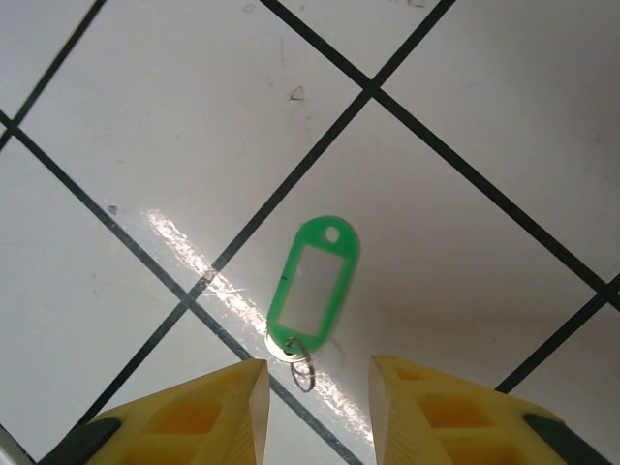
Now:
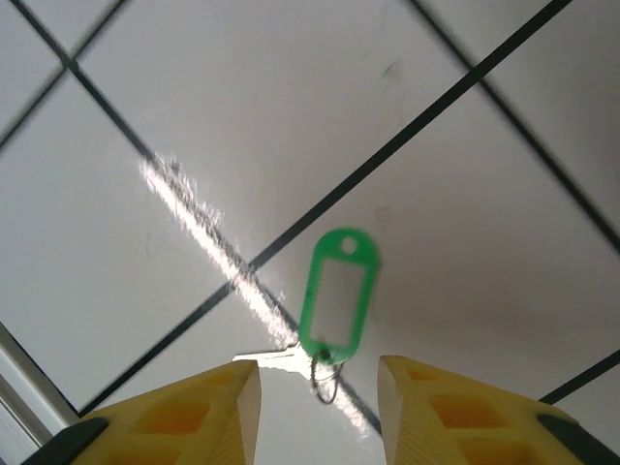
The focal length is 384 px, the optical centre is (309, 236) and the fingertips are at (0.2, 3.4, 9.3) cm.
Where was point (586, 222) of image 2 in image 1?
[501, 210]
